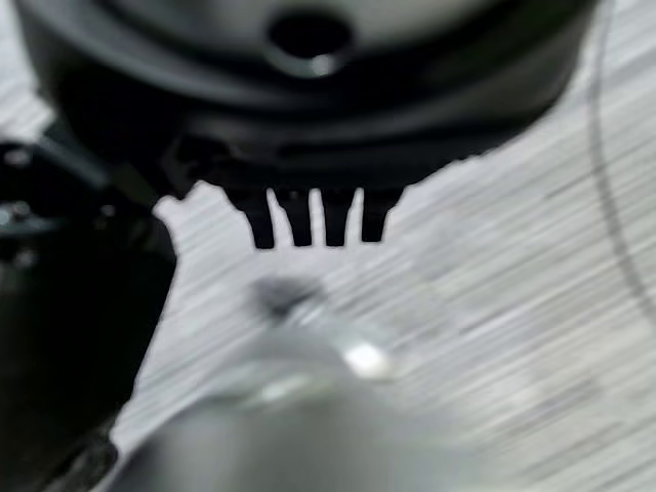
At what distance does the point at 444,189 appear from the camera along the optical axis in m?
0.615

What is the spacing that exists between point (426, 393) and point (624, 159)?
0.542m

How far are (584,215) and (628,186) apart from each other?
3.43 inches

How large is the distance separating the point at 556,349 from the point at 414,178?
0.616m

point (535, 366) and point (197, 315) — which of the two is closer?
point (535, 366)

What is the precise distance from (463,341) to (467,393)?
0.289 feet

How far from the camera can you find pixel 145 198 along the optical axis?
64mm

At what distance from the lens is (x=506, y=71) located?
0.142 feet

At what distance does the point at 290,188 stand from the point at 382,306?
0.557 metres

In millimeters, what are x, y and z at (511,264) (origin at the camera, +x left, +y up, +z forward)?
(-338, -16, 566)

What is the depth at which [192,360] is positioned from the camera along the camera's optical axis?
28.08 inches

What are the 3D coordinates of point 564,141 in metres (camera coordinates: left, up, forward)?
(-0.438, 0.211, 0.570)

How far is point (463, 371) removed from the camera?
0.557m

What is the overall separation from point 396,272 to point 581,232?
32.7 centimetres

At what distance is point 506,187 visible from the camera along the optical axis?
588 mm

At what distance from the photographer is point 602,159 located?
54.9cm

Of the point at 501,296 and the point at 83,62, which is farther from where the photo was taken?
the point at 501,296

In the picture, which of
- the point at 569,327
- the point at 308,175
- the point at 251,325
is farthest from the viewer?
the point at 251,325

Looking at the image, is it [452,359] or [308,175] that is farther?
[452,359]

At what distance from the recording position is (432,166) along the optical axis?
65 millimetres

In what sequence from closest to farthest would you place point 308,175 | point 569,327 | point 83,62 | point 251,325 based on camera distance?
1. point 83,62
2. point 308,175
3. point 569,327
4. point 251,325

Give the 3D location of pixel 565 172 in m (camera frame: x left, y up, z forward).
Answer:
(-0.434, 0.153, 0.563)

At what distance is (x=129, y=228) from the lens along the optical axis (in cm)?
6.1
